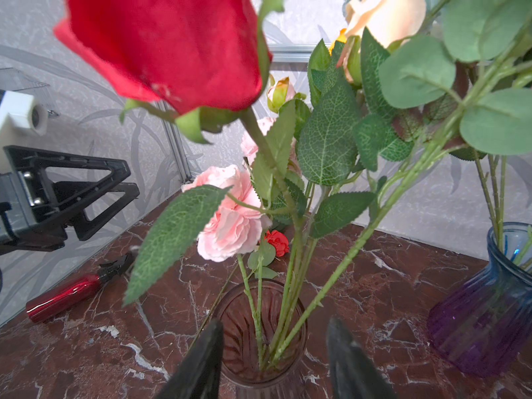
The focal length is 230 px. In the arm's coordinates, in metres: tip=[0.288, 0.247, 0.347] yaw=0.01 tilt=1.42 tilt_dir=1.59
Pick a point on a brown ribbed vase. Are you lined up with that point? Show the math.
Brown ribbed vase: at (244, 376)
Spot straight below the gripper: below the picture
Offset right in the picture ≈ -0.034 m
Offset up in the picture ≈ 0.030 m
Picture right, in the arm's axes = (cos(yaw), sin(yaw)) = (cos(0.01), sin(0.01)) = (1.000, 0.010)
Picture up, in the arm's axes = (-sin(yaw), cos(yaw)) = (-0.010, 1.000)
Move = offset right × picture right + offset up × picture up = -0.034 × (1.000, 0.010) + 0.030 × (-0.010, 1.000) = (-0.034, 0.030) m
Target = tip + move = (0.288, 0.247) + (-0.034, 0.030) = (0.254, 0.277) m
Distance to move = √((-0.034)² + 0.030²) = 0.045 m
Lined up (within 0.02 m)? 0.045 ≥ 0.02, so no
